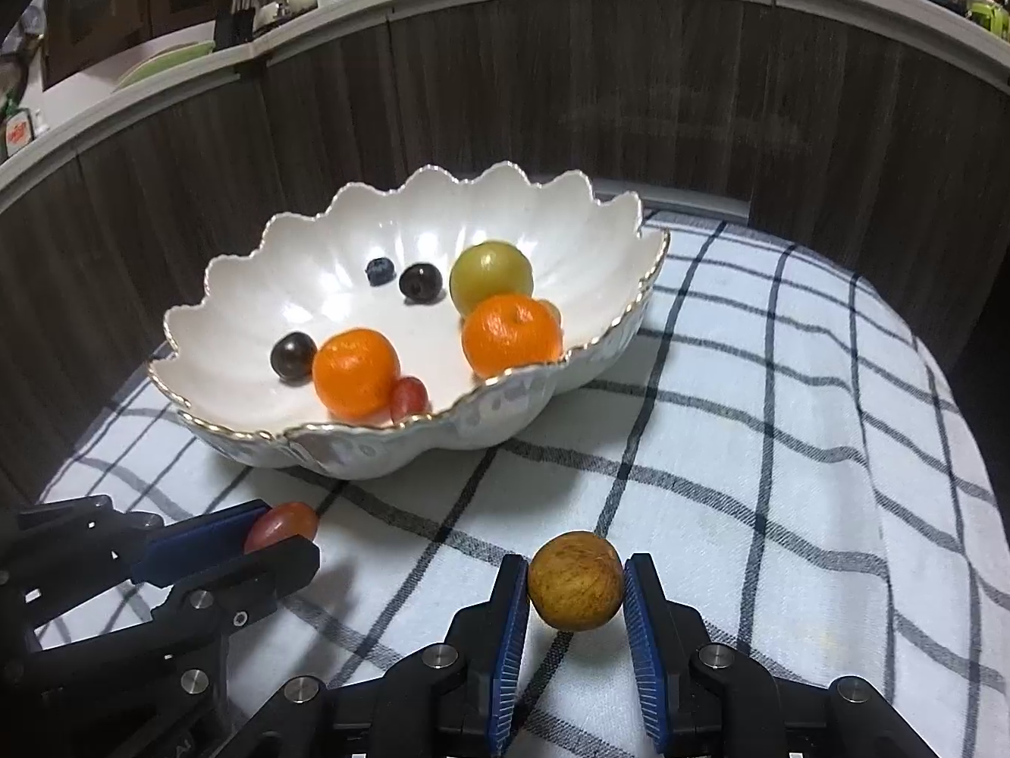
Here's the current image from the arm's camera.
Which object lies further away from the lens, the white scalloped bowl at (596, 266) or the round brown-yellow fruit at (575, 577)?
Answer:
The white scalloped bowl
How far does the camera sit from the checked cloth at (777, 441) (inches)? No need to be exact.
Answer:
Approx. 8 in
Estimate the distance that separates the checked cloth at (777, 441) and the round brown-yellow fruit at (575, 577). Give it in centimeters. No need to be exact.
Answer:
Approx. 14 cm
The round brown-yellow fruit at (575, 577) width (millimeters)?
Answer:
Approx. 23 mm
